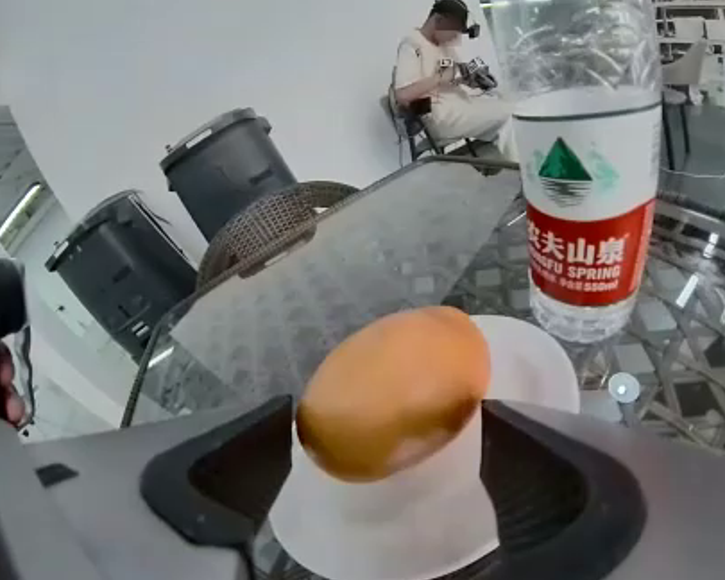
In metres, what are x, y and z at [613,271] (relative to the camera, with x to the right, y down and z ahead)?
(0.106, -0.006, 0.088)

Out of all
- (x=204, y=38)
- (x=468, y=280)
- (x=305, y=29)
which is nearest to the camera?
(x=468, y=280)

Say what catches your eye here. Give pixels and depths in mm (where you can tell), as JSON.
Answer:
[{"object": "orange-brown bun", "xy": [392, 387]}, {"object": "glass-topped wicker table", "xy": [346, 253]}, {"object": "small white plate", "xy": [541, 349], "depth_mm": 124}]

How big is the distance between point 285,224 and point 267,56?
55.55 inches

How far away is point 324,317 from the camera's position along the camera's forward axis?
0.269m

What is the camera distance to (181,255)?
1424 millimetres

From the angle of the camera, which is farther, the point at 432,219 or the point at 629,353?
the point at 432,219

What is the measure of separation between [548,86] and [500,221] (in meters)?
0.226

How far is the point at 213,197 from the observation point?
3.715 feet

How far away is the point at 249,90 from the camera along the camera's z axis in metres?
1.384

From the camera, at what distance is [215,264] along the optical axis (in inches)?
28.01

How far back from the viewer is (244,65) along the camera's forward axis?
4.245 ft

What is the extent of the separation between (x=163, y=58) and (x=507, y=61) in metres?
2.079

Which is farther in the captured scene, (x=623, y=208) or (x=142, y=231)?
(x=142, y=231)

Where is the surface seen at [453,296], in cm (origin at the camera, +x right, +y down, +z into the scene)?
(7.8, 0.6, 22.4)

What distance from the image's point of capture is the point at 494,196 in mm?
305

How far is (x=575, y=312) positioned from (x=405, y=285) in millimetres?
161

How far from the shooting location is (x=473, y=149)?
5.329 feet
